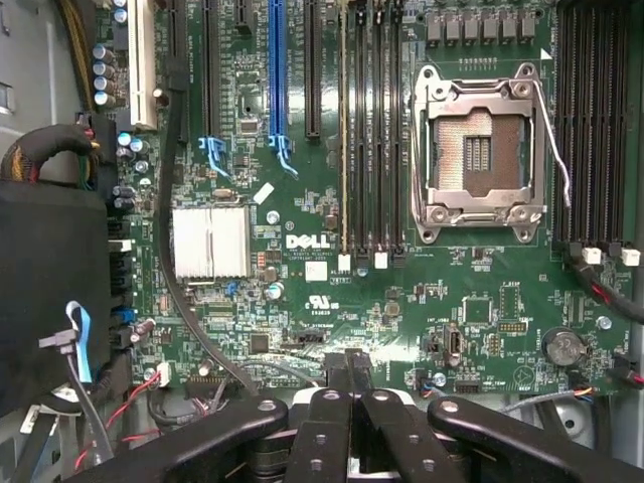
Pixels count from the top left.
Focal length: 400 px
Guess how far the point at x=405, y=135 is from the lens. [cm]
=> 23.2 cm.
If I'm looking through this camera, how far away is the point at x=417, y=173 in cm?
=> 23.0 cm.
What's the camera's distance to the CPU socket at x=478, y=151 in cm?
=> 22.8 cm.
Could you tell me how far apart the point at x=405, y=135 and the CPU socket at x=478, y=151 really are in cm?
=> 4.3 cm.
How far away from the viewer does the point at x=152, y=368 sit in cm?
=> 25.5 cm.
